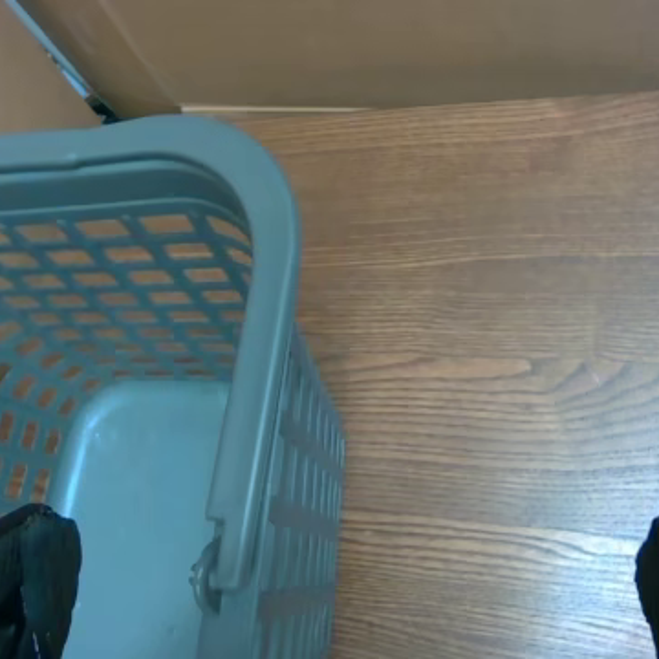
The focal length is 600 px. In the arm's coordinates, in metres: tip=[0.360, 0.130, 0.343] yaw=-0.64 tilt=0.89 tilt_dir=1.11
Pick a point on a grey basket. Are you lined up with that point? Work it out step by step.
Grey basket: at (22, 291)
Where the gripper would land if lowered vertically: (457, 582)
Offset right in the picture: about -0.243 m
Offset up in the picture: about 0.157 m
Picture right, in the arm's axes = (cos(yaw), sin(yaw)) = (cos(-0.64), sin(-0.64)) = (0.802, -0.597)
Picture up, in the arm's axes = (-sin(yaw), cos(yaw)) = (0.597, 0.802)
Move = offset right * picture right + offset up * picture up = -0.243 * (0.802, -0.597) + 0.157 * (0.597, 0.802) = (-0.101, 0.271) m
New position = tip + move = (0.360, 0.130) + (-0.101, 0.271) = (0.259, 0.401) m
Length of the move = sqrt((-0.101)^2 + 0.271^2) = 0.289 m
Lined up (within 0.02 m)? 0.289 >= 0.02, so no
